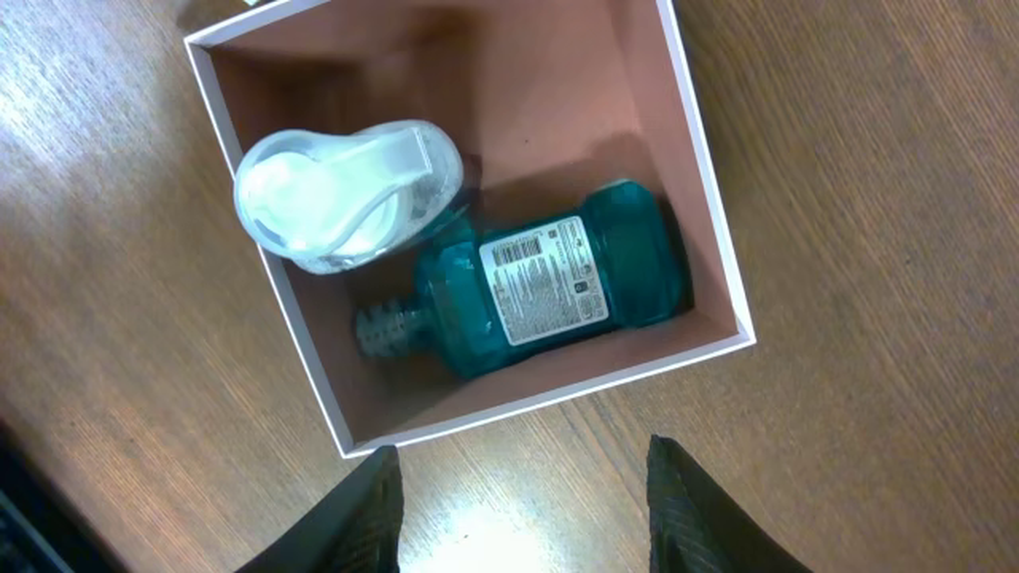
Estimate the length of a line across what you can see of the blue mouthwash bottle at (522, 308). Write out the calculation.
Physical span ≈ 6.8 cm
Opposite edges: (500, 233), (536, 352)
Apparent span = √((536 - 500)² + (352 - 233)²) = 124 px
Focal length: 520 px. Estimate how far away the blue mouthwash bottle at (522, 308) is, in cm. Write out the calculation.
Depth = focal length · physical span / apparent span = 520 · 6.8 / 124 = 28.5 cm
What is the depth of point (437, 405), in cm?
26.5
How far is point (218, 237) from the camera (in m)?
0.314
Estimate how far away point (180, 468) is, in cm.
33.8
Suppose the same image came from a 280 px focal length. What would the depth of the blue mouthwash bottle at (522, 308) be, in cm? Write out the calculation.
Depth = focal length · physical span / apparent span = 280 · 6.8 / 124 = 15.4 cm
